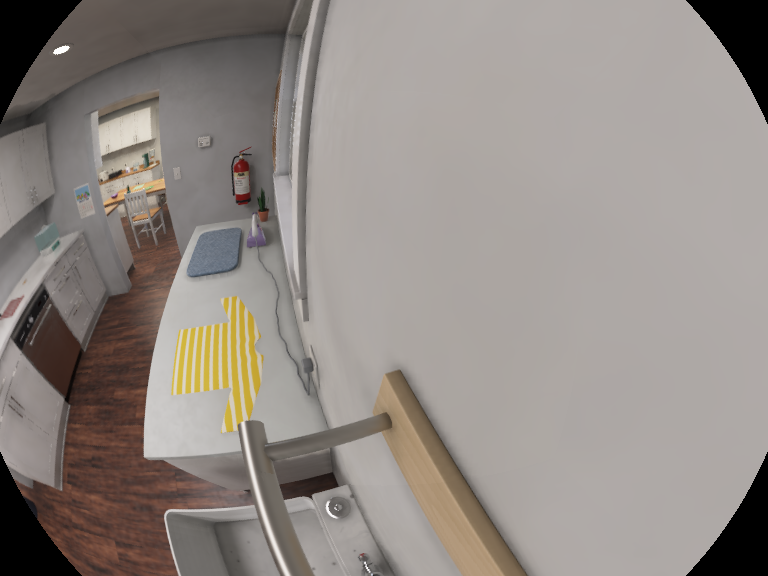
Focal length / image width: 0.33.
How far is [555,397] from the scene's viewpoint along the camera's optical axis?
0.057 metres

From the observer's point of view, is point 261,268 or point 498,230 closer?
point 498,230

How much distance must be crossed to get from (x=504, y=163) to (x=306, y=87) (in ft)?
1.162

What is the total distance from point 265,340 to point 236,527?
781 millimetres

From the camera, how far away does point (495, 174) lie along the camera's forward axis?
0.221 ft

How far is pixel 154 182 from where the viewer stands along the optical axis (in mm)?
2758

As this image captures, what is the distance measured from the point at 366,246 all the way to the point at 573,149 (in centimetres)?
14.2

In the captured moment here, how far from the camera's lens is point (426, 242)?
10.8 centimetres

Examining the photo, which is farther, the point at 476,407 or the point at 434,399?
the point at 434,399

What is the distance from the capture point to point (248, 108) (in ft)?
5.043

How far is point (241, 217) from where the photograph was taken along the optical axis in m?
2.140

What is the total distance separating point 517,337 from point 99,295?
351.5 centimetres

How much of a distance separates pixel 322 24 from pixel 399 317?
404mm

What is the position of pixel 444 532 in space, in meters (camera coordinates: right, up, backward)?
(0.037, -0.148, -0.098)

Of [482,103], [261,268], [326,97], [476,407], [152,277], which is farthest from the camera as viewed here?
[152,277]

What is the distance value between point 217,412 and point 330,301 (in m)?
0.629

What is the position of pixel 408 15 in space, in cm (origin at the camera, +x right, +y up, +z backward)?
(1.3, 14.5, -7.6)

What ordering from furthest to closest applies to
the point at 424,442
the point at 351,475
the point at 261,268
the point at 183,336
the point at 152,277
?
the point at 152,277
the point at 261,268
the point at 183,336
the point at 351,475
the point at 424,442

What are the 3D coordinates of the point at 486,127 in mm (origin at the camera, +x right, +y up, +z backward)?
(33, 52, -65)

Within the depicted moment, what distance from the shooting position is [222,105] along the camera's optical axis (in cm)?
140.7

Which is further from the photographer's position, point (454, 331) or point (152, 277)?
point (152, 277)

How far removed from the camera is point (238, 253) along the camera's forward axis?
119.3 centimetres

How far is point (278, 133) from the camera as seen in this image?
3.360 ft
